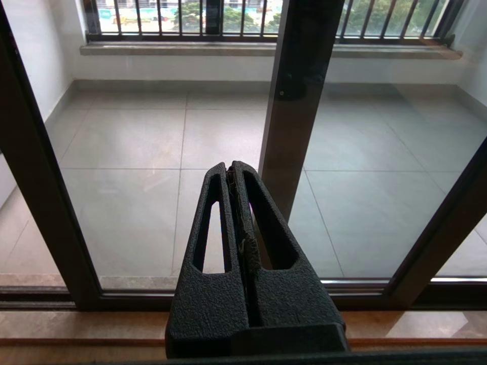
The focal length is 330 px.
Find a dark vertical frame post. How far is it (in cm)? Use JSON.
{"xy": [309, 16], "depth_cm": 43.4}
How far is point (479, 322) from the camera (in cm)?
90.3
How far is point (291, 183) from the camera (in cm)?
64.2
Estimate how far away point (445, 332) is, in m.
0.89
